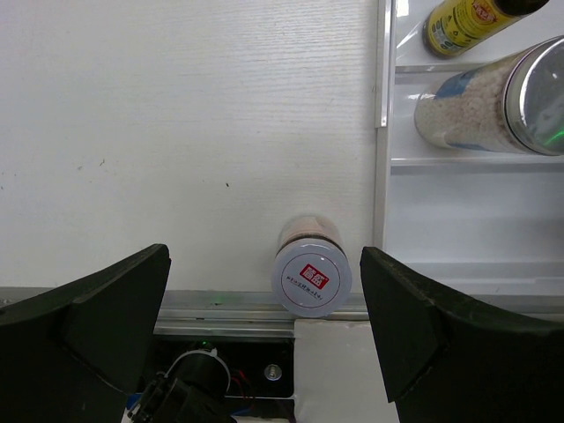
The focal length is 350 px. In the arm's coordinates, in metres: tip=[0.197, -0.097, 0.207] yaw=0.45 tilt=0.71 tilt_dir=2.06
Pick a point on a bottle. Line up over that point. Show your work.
Bottle: pixel (459, 24)
Where the gripper would land: (278, 197)
Gap right in the picture ≈ 0.129 m
Gap up in the picture ≈ 0.131 m
Picture right, in the arm's axes = (cos(yaw), sin(yaw)) = (cos(0.45), sin(0.45)) = (0.900, 0.435)
Picture up, in the arm's axes = (-sin(yaw), cos(yaw)) = (-0.435, 0.900)
Move = gap right · picture right + gap up · picture up = 0.129 · (0.900, 0.435) + 0.131 · (-0.435, 0.900) = (0.059, 0.174) m
New position = tip + move = (0.197, -0.097) + (0.059, 0.174) = (0.256, 0.077) m
Length of the move = √(0.059² + 0.174²) = 0.184 m
Lined up before moving (within 0.02 m)? 0.184 ≥ 0.02, so no
